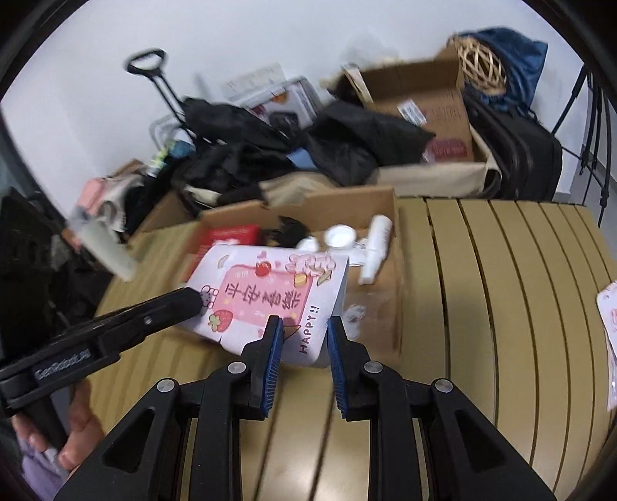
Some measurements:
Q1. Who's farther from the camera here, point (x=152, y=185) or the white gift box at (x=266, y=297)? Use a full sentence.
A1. Depth comparison of point (x=152, y=185) and the white gift box at (x=266, y=297): the farther is point (x=152, y=185).

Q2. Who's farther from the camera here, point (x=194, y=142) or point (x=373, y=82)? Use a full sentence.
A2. Depth comparison of point (x=194, y=142) and point (x=373, y=82): the farther is point (x=194, y=142).

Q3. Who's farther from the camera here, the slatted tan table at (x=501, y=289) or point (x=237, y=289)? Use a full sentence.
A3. Depth comparison of the slatted tan table at (x=501, y=289) and point (x=237, y=289): the farther is the slatted tan table at (x=501, y=289).

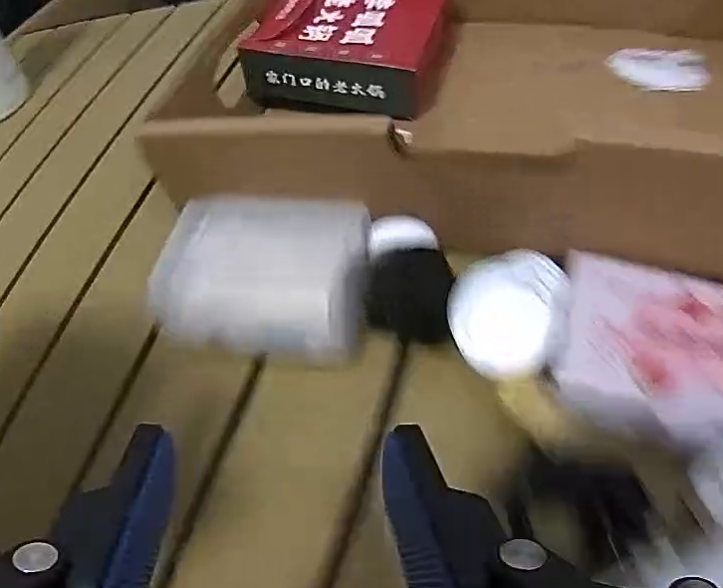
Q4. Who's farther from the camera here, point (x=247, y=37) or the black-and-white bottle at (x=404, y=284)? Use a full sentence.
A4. Depth comparison of point (x=247, y=37) and the black-and-white bottle at (x=404, y=284): the farther is point (x=247, y=37).

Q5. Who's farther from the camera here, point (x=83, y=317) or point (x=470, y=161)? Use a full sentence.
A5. Depth comparison of point (x=83, y=317) and point (x=470, y=161): the farther is point (x=83, y=317).

